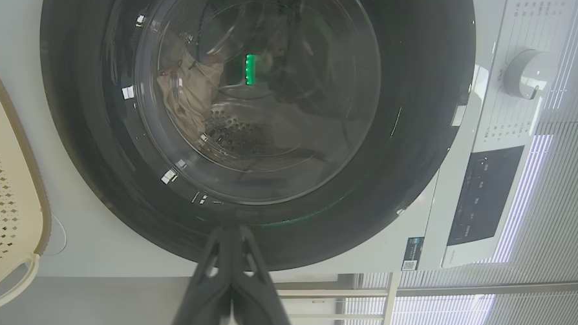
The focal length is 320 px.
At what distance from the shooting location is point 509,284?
2.580 ft

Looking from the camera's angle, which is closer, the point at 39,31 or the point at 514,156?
the point at 39,31

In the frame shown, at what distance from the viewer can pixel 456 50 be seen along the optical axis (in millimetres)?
372

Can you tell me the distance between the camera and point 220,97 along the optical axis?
42.3 cm

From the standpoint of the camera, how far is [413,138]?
0.401 meters

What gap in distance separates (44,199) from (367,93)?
47.9 cm

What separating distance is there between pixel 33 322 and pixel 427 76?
77.1 cm

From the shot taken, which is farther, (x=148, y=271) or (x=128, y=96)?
(x=148, y=271)

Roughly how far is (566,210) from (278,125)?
668mm

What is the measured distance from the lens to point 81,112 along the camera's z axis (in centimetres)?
35.0

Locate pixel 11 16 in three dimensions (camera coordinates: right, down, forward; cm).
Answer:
(-33.1, -18.0, 34.6)

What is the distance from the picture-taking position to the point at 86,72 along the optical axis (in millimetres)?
341

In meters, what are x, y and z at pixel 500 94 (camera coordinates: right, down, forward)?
(0.267, -0.084, 0.448)

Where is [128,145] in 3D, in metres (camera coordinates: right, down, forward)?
(-0.201, -0.022, 0.377)

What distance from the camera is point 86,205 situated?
44.5 centimetres

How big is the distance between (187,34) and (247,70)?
0.084 meters

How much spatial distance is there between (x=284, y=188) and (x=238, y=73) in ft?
0.539

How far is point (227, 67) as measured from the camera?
41.2 centimetres

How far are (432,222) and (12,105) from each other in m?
0.623

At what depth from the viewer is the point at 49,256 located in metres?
0.478
